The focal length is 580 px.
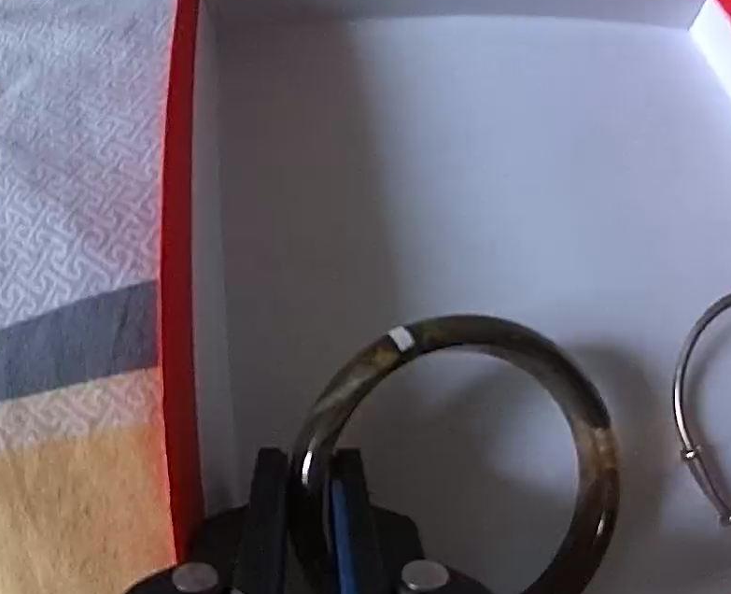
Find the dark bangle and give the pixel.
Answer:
(593,445)

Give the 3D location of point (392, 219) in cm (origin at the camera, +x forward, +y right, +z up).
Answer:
(15.8, 0.8, 2.1)

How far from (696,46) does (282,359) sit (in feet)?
0.703

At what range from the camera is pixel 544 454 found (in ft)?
0.431

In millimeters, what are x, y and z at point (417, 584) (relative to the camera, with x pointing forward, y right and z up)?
(76, 8, -42)

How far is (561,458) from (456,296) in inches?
1.95

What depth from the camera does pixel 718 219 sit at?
0.169m

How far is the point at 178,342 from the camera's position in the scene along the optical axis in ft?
0.364

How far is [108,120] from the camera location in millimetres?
168

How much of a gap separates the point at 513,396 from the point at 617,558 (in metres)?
0.050

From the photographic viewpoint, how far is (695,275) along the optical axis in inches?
6.26

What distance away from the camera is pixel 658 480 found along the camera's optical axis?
0.431 feet

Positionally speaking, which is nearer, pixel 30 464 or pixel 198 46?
pixel 30 464

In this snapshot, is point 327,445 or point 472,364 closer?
point 327,445

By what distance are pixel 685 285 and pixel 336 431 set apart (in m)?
0.119

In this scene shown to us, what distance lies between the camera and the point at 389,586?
0.254 ft

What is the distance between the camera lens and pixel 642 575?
4.72 inches

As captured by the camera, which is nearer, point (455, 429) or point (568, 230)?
point (455, 429)
